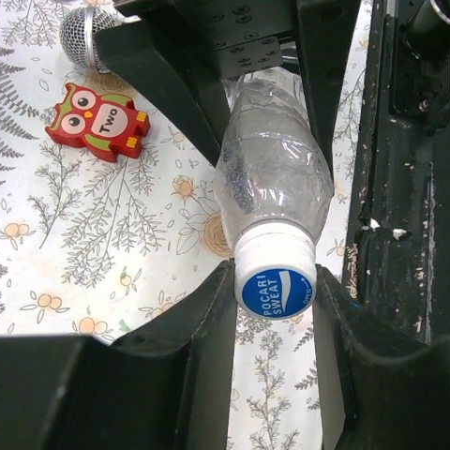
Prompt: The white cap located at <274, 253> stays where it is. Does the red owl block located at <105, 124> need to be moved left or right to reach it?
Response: right

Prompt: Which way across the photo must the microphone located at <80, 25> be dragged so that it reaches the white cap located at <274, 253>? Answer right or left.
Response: right

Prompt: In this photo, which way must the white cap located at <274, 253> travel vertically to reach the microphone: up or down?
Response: up

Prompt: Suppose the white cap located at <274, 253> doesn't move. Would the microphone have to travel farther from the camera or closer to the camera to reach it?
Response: closer

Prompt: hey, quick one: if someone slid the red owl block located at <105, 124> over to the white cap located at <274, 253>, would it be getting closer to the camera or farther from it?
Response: closer

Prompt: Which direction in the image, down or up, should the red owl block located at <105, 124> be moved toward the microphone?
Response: up

